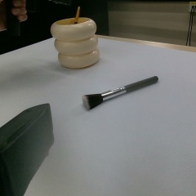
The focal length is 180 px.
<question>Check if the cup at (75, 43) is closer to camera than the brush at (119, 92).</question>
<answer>no</answer>
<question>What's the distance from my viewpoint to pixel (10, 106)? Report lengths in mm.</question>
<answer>330 millimeters</answer>
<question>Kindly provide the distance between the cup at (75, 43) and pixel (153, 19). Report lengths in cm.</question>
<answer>131.6 centimeters</answer>
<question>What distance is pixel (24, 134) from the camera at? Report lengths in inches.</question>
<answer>2.7 inches</answer>
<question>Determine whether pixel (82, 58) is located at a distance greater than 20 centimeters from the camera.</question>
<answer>yes</answer>
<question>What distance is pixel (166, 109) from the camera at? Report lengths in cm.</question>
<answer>26.0 centimeters</answer>
